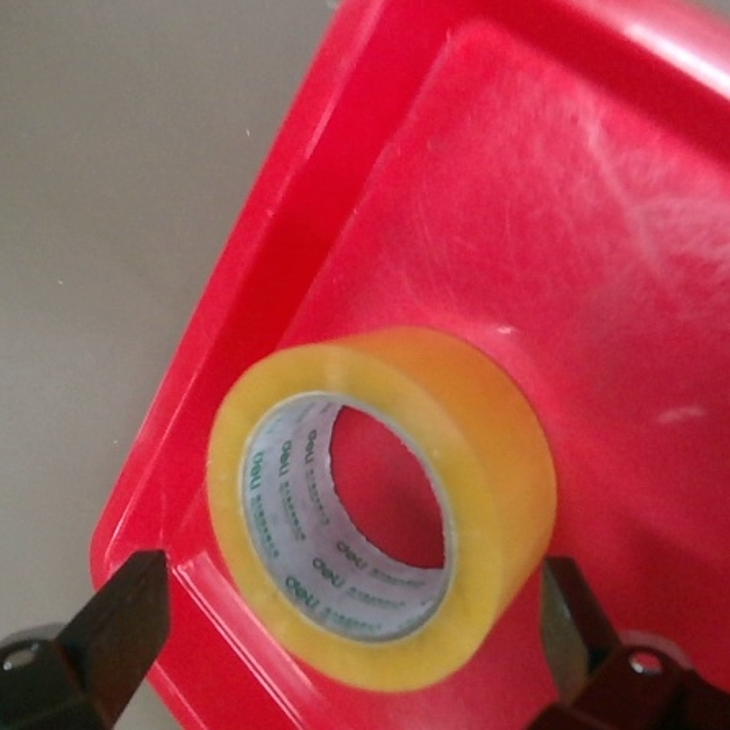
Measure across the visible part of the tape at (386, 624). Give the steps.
True size ≈ 12.0 cm
Opposite edges: (220, 544), (553, 479)
Size in the image = √((553 - 220)² + (544 - 479)²) = 339 px
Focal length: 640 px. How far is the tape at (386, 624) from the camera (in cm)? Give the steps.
Distance from the camera = focal length · true size / size in the image = 640 · 12.0 / 339 = 22.7 cm
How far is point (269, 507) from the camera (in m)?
0.23
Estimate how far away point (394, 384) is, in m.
0.18
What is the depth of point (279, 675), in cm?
28.8
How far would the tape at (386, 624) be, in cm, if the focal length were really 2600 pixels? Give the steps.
Distance from the camera = focal length · true size / size in the image = 2600 · 12.0 / 339 = 92.0 cm
